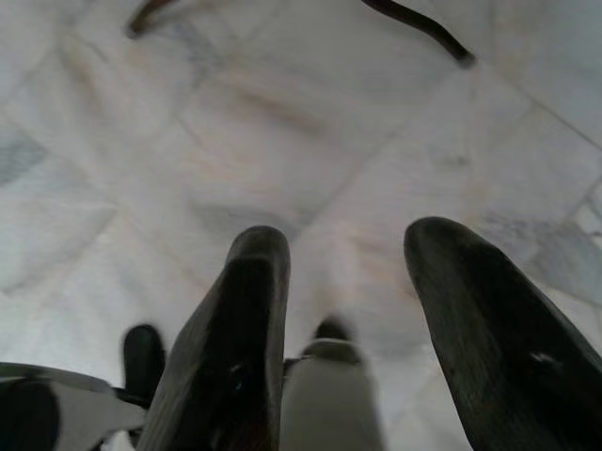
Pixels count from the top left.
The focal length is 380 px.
**Question:** The point at column 481, row 154 is how far from the camera? I need it in inches. Format: JSON
**Answer:** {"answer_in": 26.5}

**Question:** What's the distance to the point at column 187, row 102 from the camera position? I need it in inches. Format: JSON
**Answer:** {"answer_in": 27.7}

**Question:** i need the depth for the point at column 318, row 212
I need it in inches. Format: JSON
**Answer:** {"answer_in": 26.3}

**Question:** Give an estimate of the distance between the point at column 483, row 75 and the point at column 187, row 102. I need it in inches. Format: JSON
**Answer:** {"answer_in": 21.5}

**Question:** How far away from the viewer does the point at column 483, row 75 sit? I need it in inches. Format: JSON
**Answer:** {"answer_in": 27.2}

